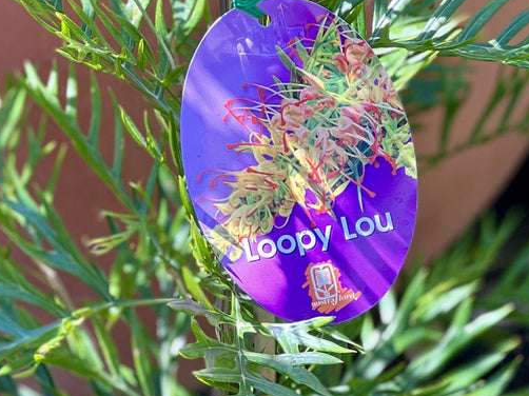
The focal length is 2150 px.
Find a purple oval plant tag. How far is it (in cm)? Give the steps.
Position in the image: (299, 161)
Opposite edges: (261, 1), (338, 319)
Size in the image = sqrt((338 - 261)**2 + (319 - 1)**2) = 327 px
Actual size ~ 12.6 cm
Depth = focal length * actual size / size in the image = 2150 * 12.6 / 327 = 82.8 cm
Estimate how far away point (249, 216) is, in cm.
82.2
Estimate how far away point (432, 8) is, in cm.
88.5
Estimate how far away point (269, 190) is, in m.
0.822
